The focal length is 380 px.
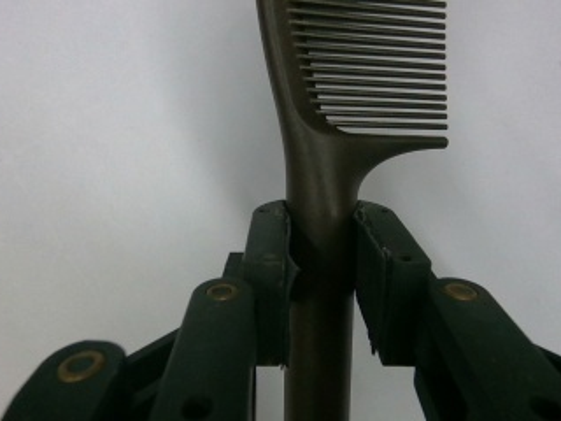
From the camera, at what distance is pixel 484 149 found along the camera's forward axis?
15.4 centimetres

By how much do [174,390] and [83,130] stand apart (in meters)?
0.132

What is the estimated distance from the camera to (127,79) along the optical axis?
5.99 inches

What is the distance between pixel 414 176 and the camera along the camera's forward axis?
0.501ft

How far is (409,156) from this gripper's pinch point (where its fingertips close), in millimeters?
64

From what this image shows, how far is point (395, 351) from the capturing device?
75 millimetres

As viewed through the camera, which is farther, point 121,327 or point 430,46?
point 121,327

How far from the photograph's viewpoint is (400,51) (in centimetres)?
8.4

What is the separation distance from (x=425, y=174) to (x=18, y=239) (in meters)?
0.161

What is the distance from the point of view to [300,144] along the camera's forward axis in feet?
0.274

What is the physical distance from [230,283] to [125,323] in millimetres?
95

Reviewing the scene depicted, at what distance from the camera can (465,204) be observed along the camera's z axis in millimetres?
153

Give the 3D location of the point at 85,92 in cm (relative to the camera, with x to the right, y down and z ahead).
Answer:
(-7.7, -4.7, 15.1)

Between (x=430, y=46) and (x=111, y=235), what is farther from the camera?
(x=111, y=235)

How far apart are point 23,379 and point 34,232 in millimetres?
55

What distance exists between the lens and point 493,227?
0.500ft

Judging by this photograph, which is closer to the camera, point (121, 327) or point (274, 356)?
point (274, 356)

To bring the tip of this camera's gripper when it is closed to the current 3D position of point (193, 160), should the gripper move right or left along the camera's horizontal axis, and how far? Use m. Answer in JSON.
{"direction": "left", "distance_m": 0.045}

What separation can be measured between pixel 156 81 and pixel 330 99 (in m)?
0.096

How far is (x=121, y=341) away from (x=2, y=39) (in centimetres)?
12.7

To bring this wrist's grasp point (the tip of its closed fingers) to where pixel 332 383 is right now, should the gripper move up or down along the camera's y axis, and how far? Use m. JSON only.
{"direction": "down", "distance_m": 0.034}

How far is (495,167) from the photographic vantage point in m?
0.154

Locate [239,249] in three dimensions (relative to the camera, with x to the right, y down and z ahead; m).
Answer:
(-0.016, 0.015, 0.148)

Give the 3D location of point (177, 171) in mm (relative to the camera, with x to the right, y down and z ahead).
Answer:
(-40, -16, 150)

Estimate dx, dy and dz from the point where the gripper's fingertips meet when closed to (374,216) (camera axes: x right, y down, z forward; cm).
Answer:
(1.1, -0.5, -2.3)
